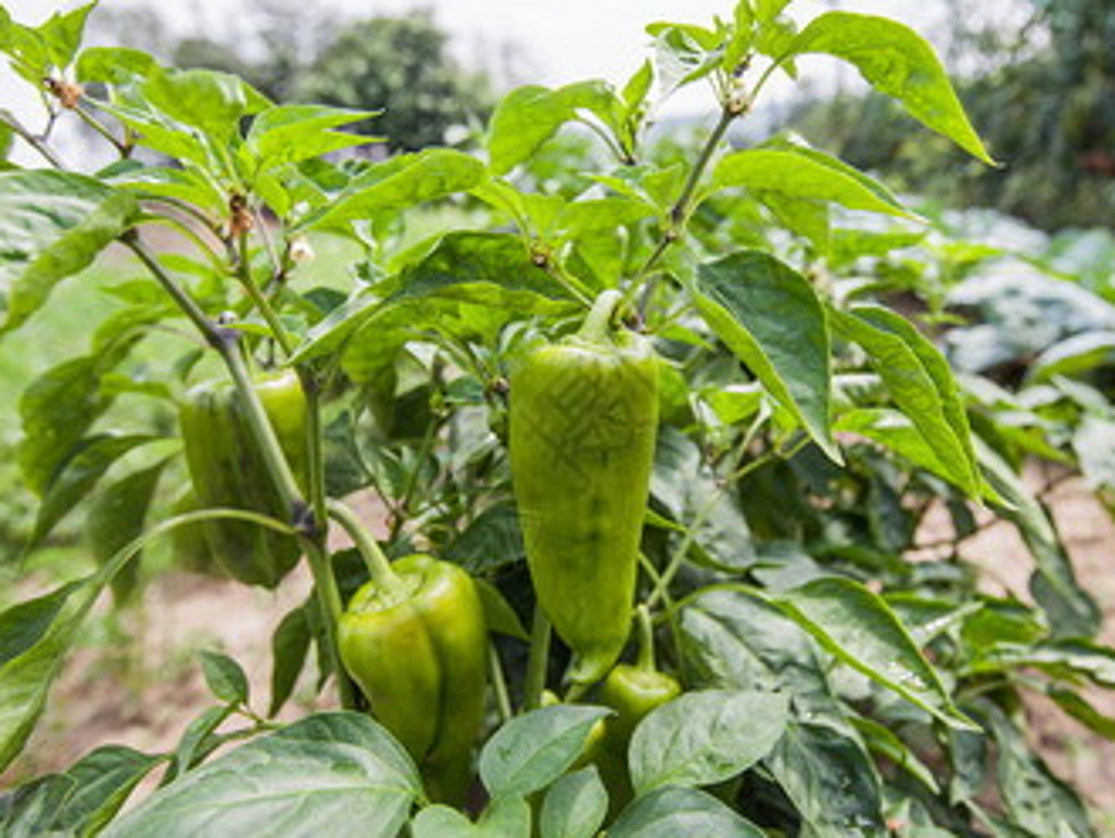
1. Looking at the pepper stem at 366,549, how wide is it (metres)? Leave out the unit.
0.007
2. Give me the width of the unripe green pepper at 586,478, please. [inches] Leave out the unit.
1.7
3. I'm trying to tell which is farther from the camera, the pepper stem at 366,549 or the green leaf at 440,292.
pepper stem
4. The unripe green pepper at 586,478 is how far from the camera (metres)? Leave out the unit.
0.282
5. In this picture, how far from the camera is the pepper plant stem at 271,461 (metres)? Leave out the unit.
0.317
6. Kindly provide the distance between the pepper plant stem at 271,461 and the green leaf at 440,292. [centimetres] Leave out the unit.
10.0
